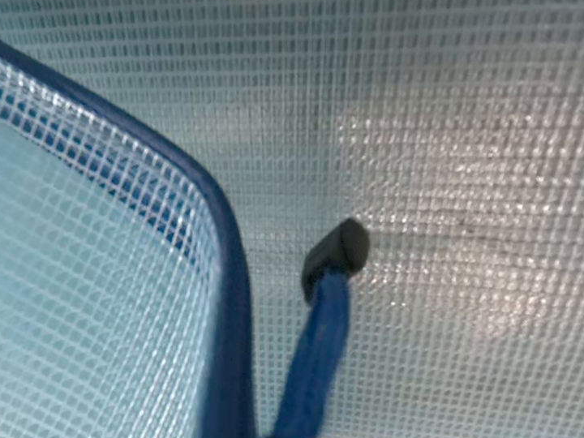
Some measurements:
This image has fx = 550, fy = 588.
As the crow flies, the surface at (10, 98) to the surface at (518, 135) is 11.0 cm.
The distance from the camera to the surface at (222, 19) is 12.4 cm.
From the lens, the surface at (319, 170) is about 14.1 cm away.
Judging by eye, the surface at (78, 345) is 11.2 cm from the camera.
The depth of the surface at (518, 135) is 13.4 cm.
The distance separating the surface at (319, 170) and the surface at (222, 19) is roughly 4.0 cm.
